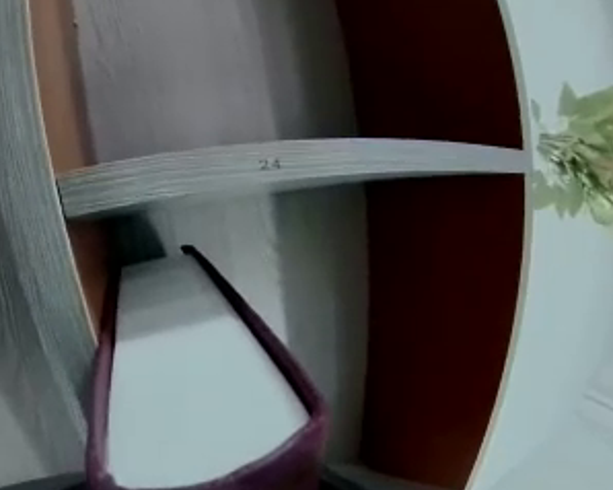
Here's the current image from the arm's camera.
How far is the point at column 482, row 458 from where the picture was taken? Answer: 186 mm
What's the as-the-crow-flies distance from the point at column 258, row 194 to the shelf at pixel column 280, row 163? Answer: 125 mm
If I'm looking through this camera, how far away is the shelf at pixel column 280, row 163? Answer: 91 mm
What depth does the camera see the point at column 258, row 194 at? Answer: 213 mm
Which sits closer to the camera, the point at column 340, row 50 or the point at column 439, row 388, in this frame? Answer: the point at column 439, row 388
How far off is the point at column 358, row 200 from whoever took this picture? Answer: 256 mm
Check which of the point at column 338, row 190 and the point at column 482, row 357 is farther from the camera. Answer: the point at column 338, row 190
